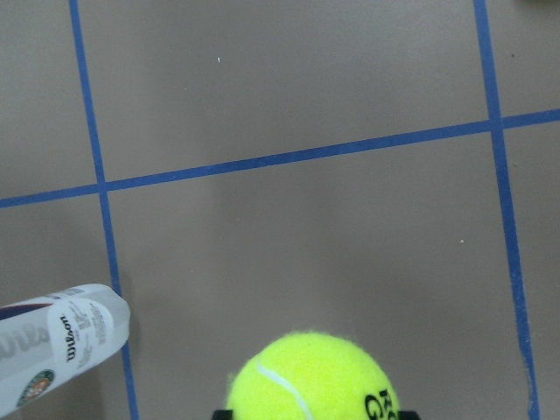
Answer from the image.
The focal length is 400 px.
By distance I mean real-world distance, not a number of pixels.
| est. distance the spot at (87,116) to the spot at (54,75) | 7 cm |
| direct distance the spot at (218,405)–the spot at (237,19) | 41 cm |
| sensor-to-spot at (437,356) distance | 38 cm |
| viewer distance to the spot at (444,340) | 38 cm |
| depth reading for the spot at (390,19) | 38 cm |
